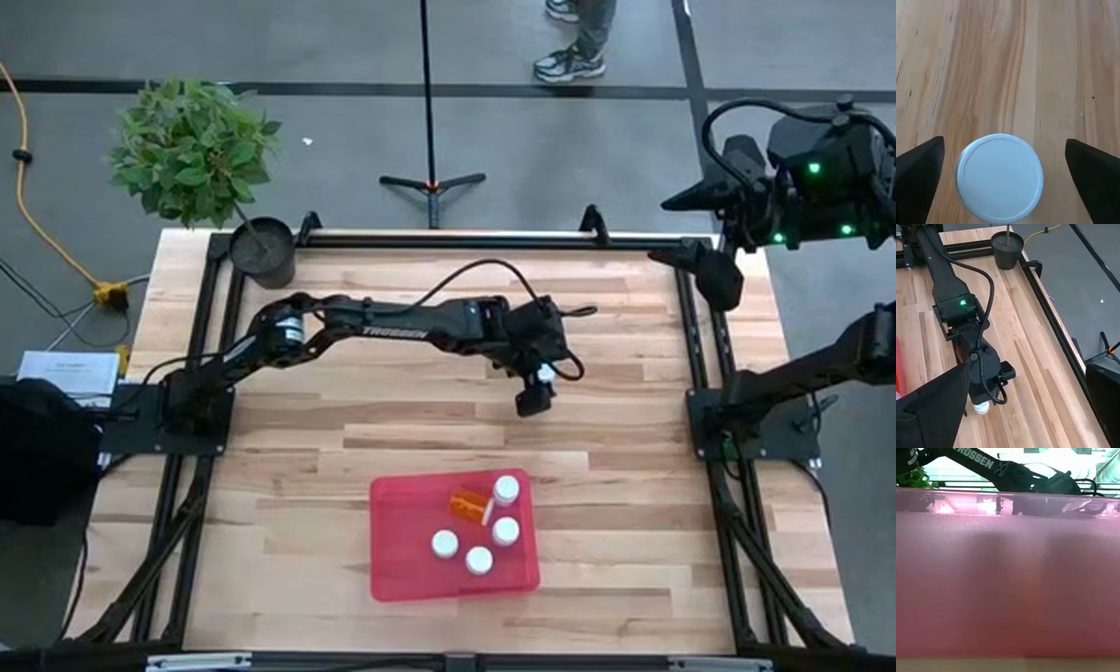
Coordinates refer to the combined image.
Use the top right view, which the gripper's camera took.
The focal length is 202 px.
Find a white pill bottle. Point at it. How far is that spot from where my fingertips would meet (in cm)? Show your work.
Where the fingertips would meet: at (1008, 149), depth ≈ 11.0 cm
White pill bottle: at (1000, 178), depth ≈ 8.0 cm
Ahead = object depth - fingertip depth = 8.0 - 11.0 = -3.0 cm
Right of the fingertips ≈ -0.6 cm
Down from the fingertips ≈ 0.6 cm
Straight-line distance = √(ahead² + right² + down²) = √((-3.0)² + (-0.6)² + 0.6²) = 3.1 cm
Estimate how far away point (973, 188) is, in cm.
7.8
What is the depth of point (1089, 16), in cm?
20.0
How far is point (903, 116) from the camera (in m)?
0.153
